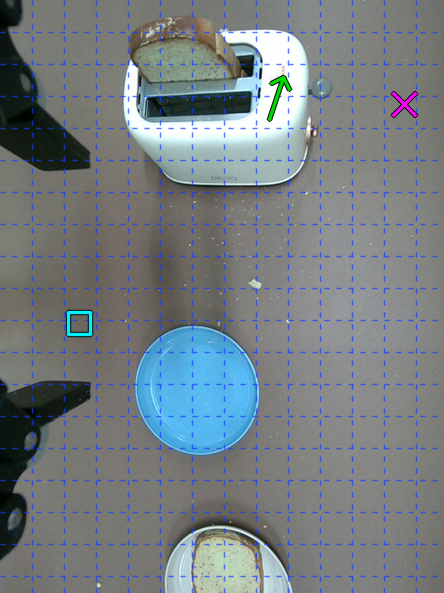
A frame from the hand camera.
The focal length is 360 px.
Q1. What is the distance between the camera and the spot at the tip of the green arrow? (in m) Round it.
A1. 0.39 meters

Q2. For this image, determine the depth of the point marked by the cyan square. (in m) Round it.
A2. 0.62 meters

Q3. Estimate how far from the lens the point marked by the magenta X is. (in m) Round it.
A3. 0.52 meters

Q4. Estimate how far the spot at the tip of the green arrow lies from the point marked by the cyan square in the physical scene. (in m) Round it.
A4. 0.48 meters

